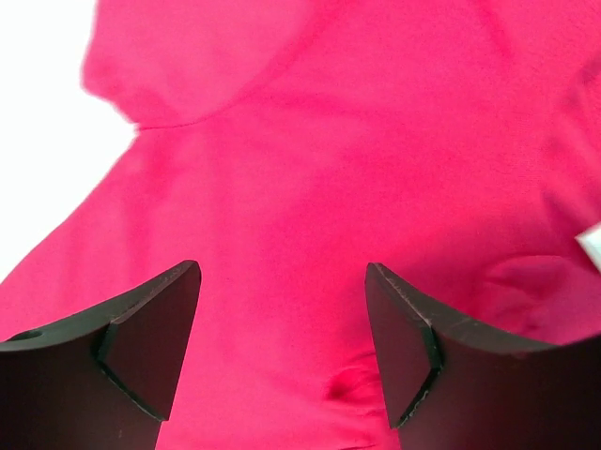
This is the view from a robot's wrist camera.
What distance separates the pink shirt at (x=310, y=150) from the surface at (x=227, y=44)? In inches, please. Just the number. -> 3.2
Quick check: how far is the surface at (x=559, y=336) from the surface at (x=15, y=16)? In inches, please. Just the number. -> 16.3
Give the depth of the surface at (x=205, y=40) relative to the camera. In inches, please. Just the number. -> 8.8
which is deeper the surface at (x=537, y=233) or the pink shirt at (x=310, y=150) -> pink shirt at (x=310, y=150)
